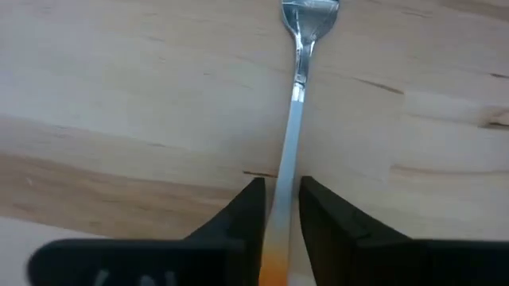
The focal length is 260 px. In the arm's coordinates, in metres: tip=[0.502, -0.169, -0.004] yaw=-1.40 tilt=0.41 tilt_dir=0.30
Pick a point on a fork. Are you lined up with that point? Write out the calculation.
Fork: at (295, 87)
Going straight down, the gripper lands at: (281, 188)
Gap right in the picture: about 0.006 m
Gap up in the picture: about 0.042 m
Picture right, in the arm's axes = (cos(yaw), sin(yaw)) = (cos(-1.40), sin(-1.40)) = (0.170, -0.985)
Picture up, in the arm's axes = (-sin(yaw), cos(yaw)) = (0.985, 0.170)
Move = gap right * picture right + gap up * picture up = 0.006 * (0.170, -0.985) + 0.042 * (0.985, 0.170) = (0.042, 0.001) m
Target = tip + move = (0.502, -0.169) + (0.042, 0.001) = (0.544, -0.168) m
Distance to move = sqrt(0.042^2 + 0.001^2) = 0.042 m
Lined up (within 0.02 m)? 0.042 >= 0.02, so no
